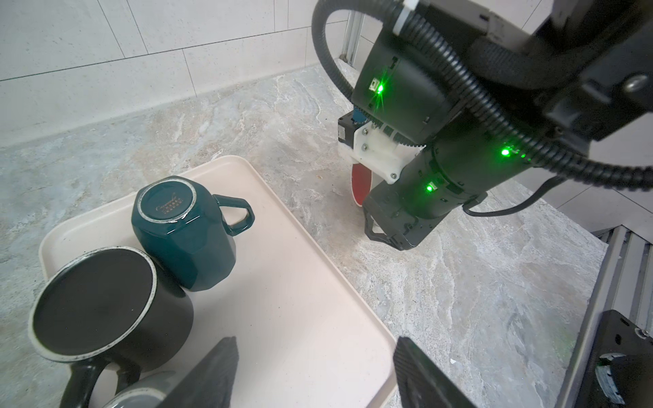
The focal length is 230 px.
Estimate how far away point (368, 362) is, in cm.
25.0
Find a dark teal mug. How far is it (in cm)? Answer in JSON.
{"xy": [182, 230], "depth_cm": 19.1}
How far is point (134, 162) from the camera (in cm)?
36.0
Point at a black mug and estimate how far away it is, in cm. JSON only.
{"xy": [112, 312], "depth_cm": 16.5}
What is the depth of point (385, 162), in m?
0.215
